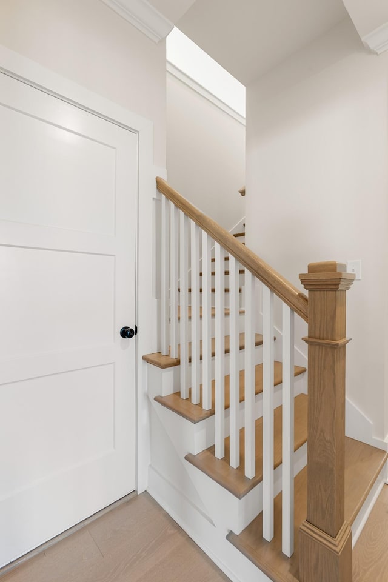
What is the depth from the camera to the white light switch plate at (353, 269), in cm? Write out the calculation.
Edges: (355, 260), (355, 280)
Actual span parallel to the image plane ≈ 11.7 cm
Span in the image = 280 − 260 = 20 px
Focal length ≈ 290 px
Distance from the camera = focal length × actual span ÷ span in the image = 290 × 11.7 ÷ 20 = 169.7 cm
